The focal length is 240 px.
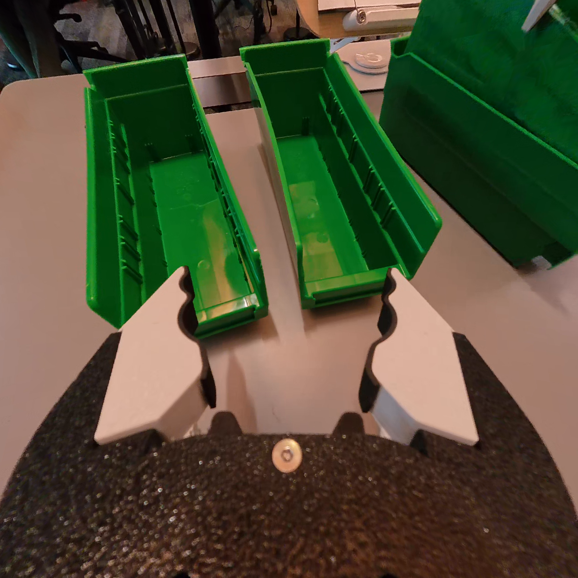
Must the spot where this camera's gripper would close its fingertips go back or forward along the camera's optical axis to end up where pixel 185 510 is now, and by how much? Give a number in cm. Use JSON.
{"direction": "back", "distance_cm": 11.0}

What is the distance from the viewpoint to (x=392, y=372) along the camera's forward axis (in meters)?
0.072

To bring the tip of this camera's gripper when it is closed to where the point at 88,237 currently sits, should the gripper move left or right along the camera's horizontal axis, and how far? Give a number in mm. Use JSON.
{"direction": "left", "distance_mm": 133}

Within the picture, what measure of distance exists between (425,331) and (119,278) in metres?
0.193

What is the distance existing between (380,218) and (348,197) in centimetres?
6.9

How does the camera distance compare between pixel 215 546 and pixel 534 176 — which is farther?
pixel 534 176

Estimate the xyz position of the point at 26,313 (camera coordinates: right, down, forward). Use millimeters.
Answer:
(-265, 25, 245)

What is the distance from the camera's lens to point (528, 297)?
251 millimetres

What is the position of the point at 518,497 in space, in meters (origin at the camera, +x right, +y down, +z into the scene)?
(0.045, 0.041, 0.048)

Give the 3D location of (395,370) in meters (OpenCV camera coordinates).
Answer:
(0.032, 0.024, 0.072)

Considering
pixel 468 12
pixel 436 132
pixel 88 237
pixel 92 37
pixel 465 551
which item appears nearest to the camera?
pixel 465 551

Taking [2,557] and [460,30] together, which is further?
[460,30]

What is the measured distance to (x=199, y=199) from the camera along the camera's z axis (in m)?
0.310

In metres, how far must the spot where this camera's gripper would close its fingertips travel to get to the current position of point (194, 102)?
0.233

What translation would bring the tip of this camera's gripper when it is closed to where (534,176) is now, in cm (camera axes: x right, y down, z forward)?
(21.5, -8.4, 5.9)

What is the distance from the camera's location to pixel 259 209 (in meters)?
0.304

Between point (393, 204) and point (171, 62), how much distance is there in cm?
28.7

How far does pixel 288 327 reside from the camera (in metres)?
0.239

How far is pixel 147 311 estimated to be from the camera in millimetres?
95

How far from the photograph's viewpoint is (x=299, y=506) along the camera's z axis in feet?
0.141

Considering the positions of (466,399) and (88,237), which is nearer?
(466,399)

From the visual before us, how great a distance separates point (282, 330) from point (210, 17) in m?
0.780

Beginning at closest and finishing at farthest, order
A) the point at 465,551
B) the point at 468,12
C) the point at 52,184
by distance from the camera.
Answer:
1. the point at 465,551
2. the point at 468,12
3. the point at 52,184

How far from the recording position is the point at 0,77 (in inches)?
69.82

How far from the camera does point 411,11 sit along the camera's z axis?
30.0cm

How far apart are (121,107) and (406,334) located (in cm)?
38.0

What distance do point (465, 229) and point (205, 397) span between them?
33.6 cm
